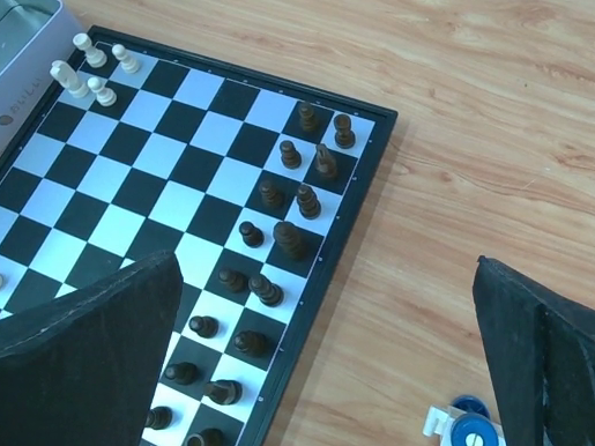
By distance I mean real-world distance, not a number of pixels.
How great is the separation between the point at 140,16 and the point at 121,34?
46 millimetres

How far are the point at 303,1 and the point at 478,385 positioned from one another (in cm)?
38.9

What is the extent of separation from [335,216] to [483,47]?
8.58 inches

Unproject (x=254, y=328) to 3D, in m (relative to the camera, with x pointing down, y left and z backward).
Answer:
(0.076, 0.030, -0.367)

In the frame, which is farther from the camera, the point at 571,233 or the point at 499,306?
the point at 571,233

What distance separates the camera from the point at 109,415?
0.356ft

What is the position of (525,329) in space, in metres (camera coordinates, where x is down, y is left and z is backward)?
(0.022, -0.047, -0.099)

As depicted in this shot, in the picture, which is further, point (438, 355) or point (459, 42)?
point (459, 42)

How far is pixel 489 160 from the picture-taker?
0.40m

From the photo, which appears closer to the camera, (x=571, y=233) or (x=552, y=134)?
(x=571, y=233)

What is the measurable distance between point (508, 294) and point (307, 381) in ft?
0.92

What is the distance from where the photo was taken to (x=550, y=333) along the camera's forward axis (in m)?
0.09

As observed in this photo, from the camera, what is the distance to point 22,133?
467mm

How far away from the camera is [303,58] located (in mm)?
468

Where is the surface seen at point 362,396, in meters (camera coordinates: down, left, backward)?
(0.125, -0.047, -0.357)

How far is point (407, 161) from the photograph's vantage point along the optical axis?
16.25 inches

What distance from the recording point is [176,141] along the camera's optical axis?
1.425 ft

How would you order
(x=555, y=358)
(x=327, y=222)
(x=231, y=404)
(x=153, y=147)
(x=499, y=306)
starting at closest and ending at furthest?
(x=555, y=358) < (x=499, y=306) < (x=231, y=404) < (x=327, y=222) < (x=153, y=147)

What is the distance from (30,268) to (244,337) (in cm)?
20.1

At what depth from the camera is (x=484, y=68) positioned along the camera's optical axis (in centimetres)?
43.0

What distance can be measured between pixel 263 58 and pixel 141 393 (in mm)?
404

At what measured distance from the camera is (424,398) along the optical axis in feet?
1.14

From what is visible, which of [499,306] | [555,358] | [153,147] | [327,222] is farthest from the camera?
[153,147]
